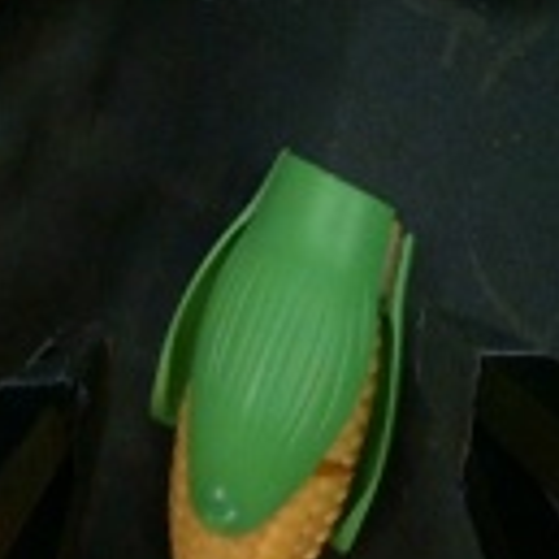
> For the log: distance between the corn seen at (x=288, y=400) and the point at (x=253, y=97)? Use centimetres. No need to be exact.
7 centimeters.
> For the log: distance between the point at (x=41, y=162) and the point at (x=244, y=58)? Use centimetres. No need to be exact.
6 centimeters.
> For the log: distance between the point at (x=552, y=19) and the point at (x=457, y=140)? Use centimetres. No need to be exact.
3 centimeters.
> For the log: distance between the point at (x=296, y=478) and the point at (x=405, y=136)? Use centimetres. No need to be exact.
7 centimeters.
